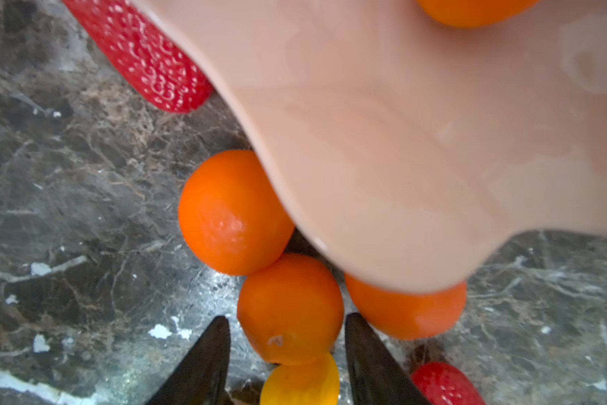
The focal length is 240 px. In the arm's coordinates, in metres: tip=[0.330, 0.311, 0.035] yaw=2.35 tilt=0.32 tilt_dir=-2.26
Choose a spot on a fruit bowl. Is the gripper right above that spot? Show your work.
Fruit bowl: at (497, 103)
Spot straight below the gripper: (285, 326)
Error right in the image ≈ 0.066 m
Error up in the image ≈ 0.078 m
Image right, in the arm's axes = (cos(yaw), sin(yaw)) = (cos(2.35), sin(2.35)) = (-0.703, 0.711)
Image up, in the arm's axes = (-sin(yaw), cos(yaw)) = (-0.711, -0.703)
Move = error right · image right + error up · image up = 0.066 · (-0.703, 0.711) + 0.078 · (-0.711, -0.703) = (-0.102, -0.008) m
Goal = tip + move = (0.330, 0.311) + (-0.102, -0.008) = (0.228, 0.303) m
Distance to move = √((-0.102)² + (-0.008)²) = 0.102 m
Lined up (within 0.02 m)? 0.102 ≥ 0.02, so no
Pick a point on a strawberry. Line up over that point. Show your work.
Strawberry: at (149, 61)
Spot straight below the gripper: (285, 326)
Error right in the image ≈ -0.044 m
Error up in the image ≈ 0.092 m
Image right, in the arm's axes = (cos(yaw), sin(yaw)) = (cos(2.35), sin(2.35)) = (-0.703, 0.711)
Image up, in the arm's axes = (-sin(yaw), cos(yaw)) = (-0.711, -0.703)
Move = error right · image right + error up · image up = -0.044 · (-0.703, 0.711) + 0.092 · (-0.711, -0.703) = (-0.034, -0.096) m
Goal = tip + move = (0.330, 0.311) + (-0.034, -0.096) = (0.296, 0.215) m
Distance to move = √((-0.034)² + (-0.096)²) = 0.102 m
Lined up before moving (within 0.02 m)? 0.102 ≥ 0.02, so no
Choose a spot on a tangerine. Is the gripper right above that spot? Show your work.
Tangerine: at (236, 224)
Spot straight below the gripper: (285, 326)
Error right in the image ≈ -0.015 m
Error up in the image ≈ 0.043 m
Image right, in the arm's axes = (cos(yaw), sin(yaw)) = (cos(2.35), sin(2.35)) = (-0.703, 0.711)
Image up, in the arm's axes = (-sin(yaw), cos(yaw)) = (-0.711, -0.703)
Move = error right · image right + error up · image up = -0.015 · (-0.703, 0.711) + 0.043 · (-0.711, -0.703) = (-0.020, -0.041) m
Goal = tip + move = (0.330, 0.311) + (-0.020, -0.041) = (0.310, 0.270) m
Distance to move = √((-0.020)² + (-0.041)²) = 0.046 m
Lined up (within 0.02 m)? 0.046 ≥ 0.02, so no
